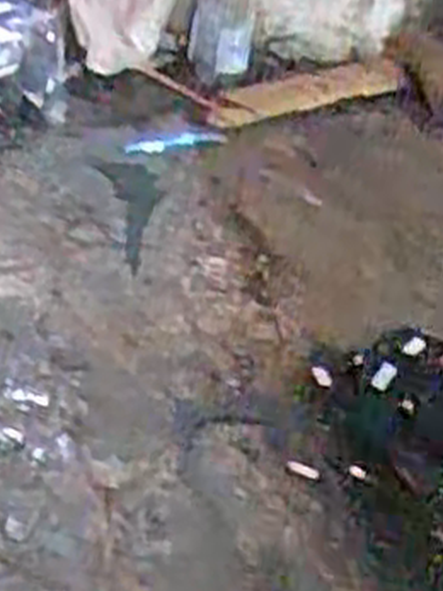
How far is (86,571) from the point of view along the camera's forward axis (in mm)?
908

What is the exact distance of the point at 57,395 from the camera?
1.056 meters

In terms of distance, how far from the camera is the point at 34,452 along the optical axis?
99.9 centimetres

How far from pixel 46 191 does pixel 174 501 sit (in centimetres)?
53.4

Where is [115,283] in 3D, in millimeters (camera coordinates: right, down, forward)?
(-115, -13, 1226)

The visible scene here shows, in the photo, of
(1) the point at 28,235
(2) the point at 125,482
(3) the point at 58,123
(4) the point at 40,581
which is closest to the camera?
(4) the point at 40,581

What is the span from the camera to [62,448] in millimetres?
1003

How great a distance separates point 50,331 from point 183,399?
0.521ft

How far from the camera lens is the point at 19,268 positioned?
1.217 m

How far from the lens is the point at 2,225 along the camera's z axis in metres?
1.297

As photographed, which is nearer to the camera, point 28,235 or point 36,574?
point 36,574

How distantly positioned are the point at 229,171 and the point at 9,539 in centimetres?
64.3

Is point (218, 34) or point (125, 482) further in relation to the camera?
point (218, 34)

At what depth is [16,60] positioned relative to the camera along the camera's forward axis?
1.438 metres

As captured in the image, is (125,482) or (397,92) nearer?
(125,482)

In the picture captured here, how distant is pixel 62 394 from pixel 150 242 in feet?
1.154

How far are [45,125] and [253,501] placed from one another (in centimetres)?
65.0

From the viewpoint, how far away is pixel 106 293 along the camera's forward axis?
1210mm

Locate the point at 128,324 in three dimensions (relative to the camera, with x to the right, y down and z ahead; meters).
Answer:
(-0.095, 0.030, 1.161)

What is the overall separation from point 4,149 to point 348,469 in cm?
63.1

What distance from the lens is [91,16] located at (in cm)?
158.7

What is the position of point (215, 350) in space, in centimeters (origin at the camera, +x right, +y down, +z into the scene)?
(-0.6, 5.5, 115.7)

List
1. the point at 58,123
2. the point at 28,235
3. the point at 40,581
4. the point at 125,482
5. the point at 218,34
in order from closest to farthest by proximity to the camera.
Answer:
1. the point at 40,581
2. the point at 125,482
3. the point at 28,235
4. the point at 58,123
5. the point at 218,34
